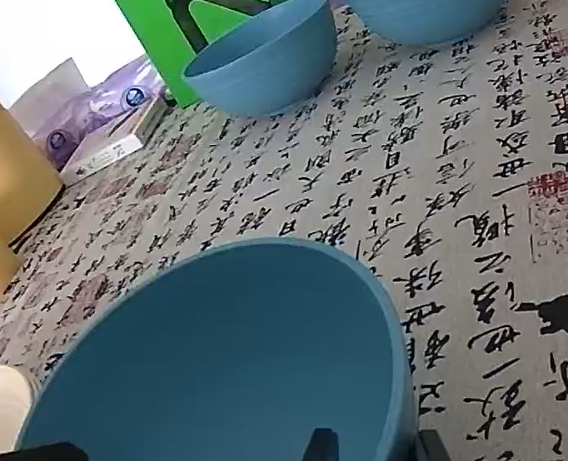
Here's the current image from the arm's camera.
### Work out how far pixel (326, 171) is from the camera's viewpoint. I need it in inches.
approximately 16.5 in

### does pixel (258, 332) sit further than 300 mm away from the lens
nope

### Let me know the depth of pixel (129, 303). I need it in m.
approximately 0.216 m

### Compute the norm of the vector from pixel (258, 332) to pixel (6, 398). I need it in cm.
approximately 24.3 cm

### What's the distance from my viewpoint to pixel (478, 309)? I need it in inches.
approximately 10.0 in

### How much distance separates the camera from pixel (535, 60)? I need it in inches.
approximately 15.7 in

